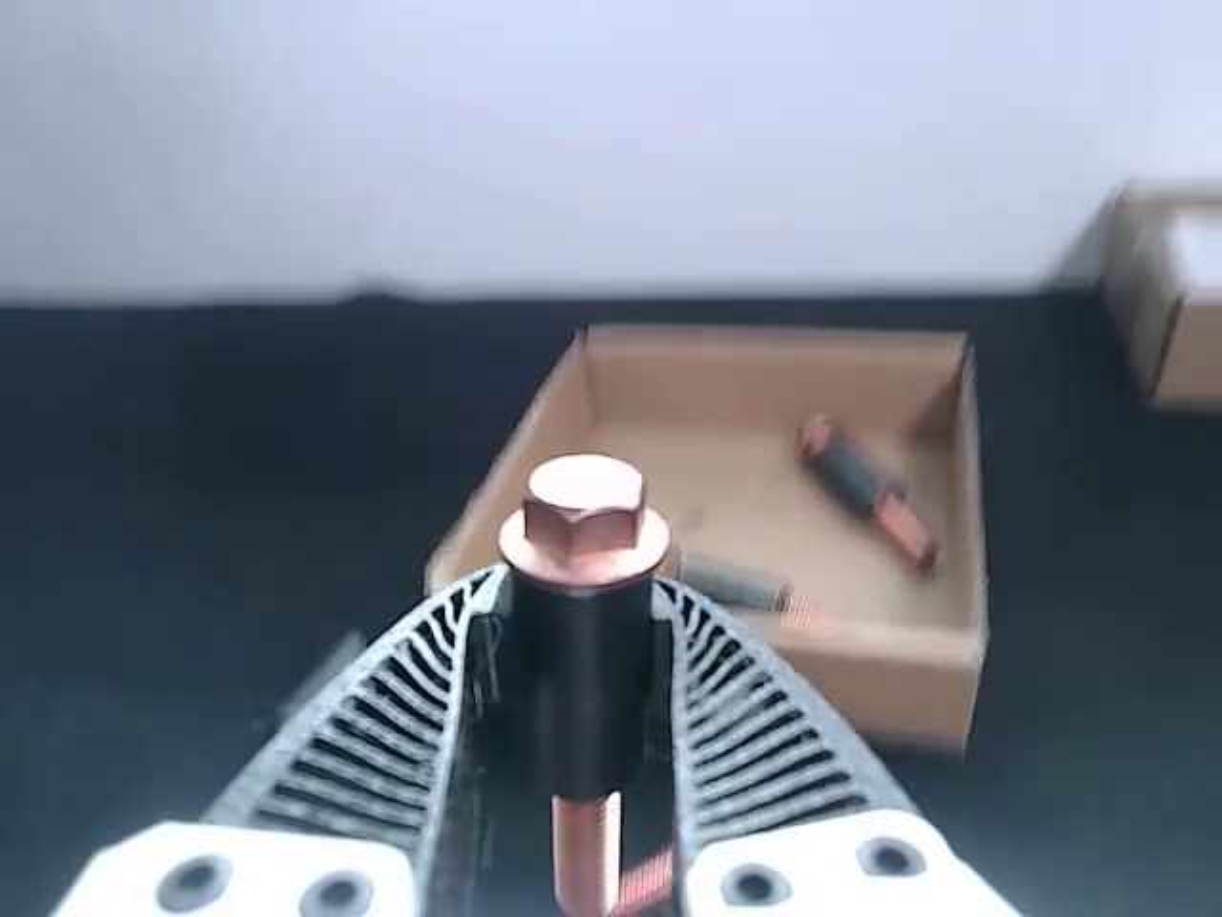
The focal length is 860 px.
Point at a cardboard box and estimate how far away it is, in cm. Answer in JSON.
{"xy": [898, 660], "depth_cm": 23.3}
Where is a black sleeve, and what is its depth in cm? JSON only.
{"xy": [577, 660], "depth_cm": 11.4}
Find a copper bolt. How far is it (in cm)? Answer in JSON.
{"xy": [583, 522], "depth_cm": 10.8}
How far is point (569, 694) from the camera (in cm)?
11.6
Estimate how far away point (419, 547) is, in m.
0.376
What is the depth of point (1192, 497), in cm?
32.4
